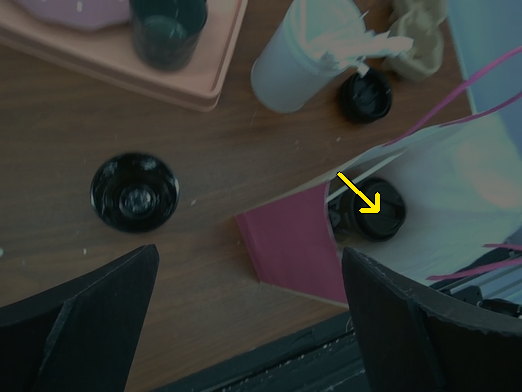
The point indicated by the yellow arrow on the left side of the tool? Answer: No
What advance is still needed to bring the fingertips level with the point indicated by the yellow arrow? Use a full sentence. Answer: Looking down the gripper's axis, the fingertips are behind the point indicated by the yellow arrow by 18.6 centimeters.
